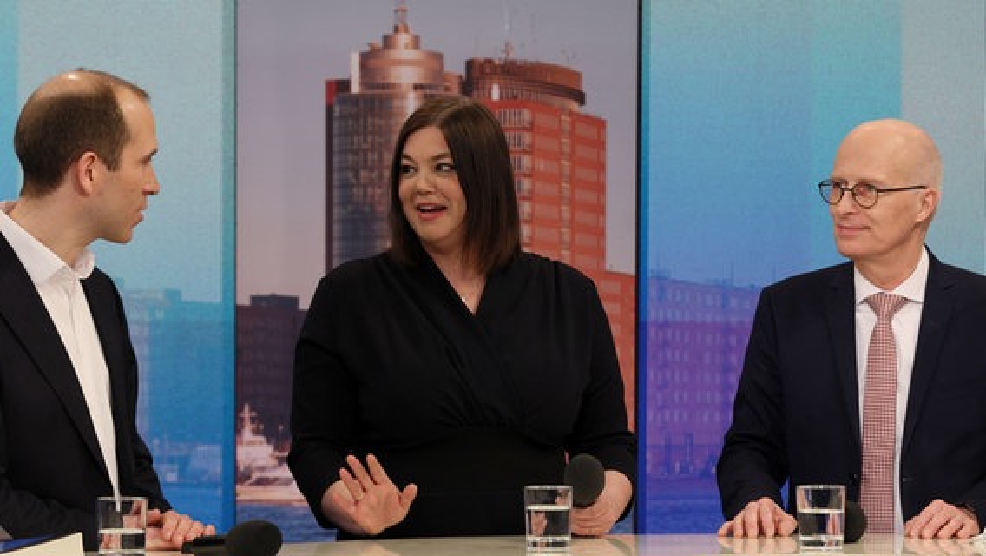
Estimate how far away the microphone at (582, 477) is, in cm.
341.2
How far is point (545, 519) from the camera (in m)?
3.164
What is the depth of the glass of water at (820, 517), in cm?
329.1
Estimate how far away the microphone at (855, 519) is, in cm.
349.0
